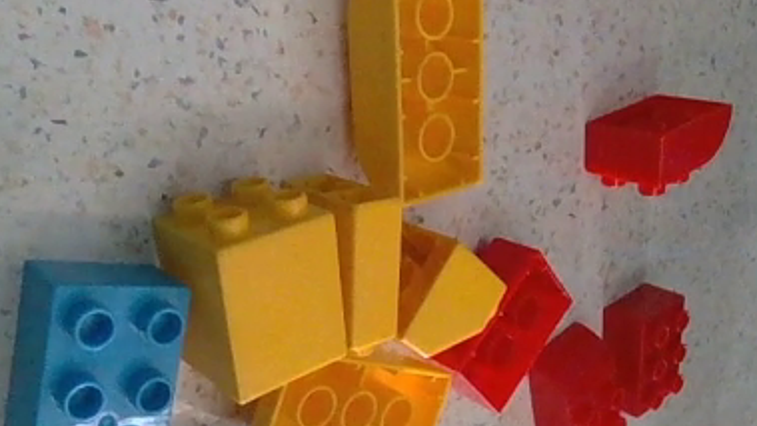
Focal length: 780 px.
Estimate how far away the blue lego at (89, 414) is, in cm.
17.2
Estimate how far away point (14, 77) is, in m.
0.159
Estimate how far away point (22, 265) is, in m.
0.170
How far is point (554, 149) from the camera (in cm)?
27.8
